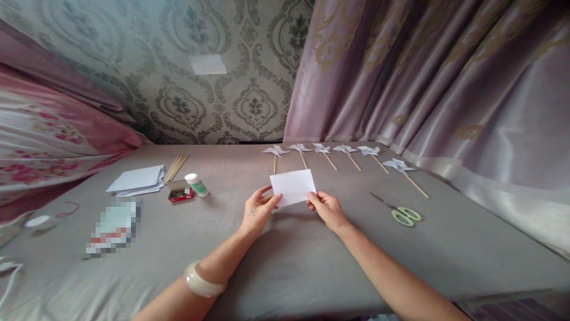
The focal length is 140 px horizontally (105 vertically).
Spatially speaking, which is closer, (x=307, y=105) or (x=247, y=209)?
(x=247, y=209)

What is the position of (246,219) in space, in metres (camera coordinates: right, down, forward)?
(-0.069, 0.149, 0.286)

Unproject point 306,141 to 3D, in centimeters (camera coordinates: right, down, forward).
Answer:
(14.4, -16.2, 77.5)

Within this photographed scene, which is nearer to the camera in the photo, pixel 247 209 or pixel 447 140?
pixel 247 209

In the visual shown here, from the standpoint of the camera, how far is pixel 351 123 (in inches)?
27.78

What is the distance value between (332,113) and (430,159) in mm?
489

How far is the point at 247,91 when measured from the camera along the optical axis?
648 millimetres

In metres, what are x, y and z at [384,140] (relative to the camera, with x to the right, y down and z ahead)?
(0.583, -0.174, 0.802)

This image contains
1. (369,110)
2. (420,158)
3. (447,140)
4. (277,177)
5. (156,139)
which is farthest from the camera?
(156,139)

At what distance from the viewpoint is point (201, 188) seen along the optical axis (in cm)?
40.7

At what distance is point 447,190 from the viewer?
48.9 centimetres

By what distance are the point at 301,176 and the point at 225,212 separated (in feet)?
0.776

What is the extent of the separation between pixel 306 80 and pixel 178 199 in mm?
685

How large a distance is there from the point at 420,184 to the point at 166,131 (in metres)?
1.223

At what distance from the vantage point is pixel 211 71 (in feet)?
1.884

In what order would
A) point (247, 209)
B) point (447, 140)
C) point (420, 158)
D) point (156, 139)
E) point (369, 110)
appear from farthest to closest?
point (156, 139), point (369, 110), point (420, 158), point (447, 140), point (247, 209)

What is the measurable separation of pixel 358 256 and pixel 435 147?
62.5cm

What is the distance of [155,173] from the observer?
489mm

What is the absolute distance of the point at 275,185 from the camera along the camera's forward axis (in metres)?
0.345

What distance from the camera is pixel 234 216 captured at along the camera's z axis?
0.363 metres

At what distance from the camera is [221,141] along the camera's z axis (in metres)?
0.864

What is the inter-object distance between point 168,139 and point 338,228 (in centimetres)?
103.1

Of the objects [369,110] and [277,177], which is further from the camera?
[369,110]
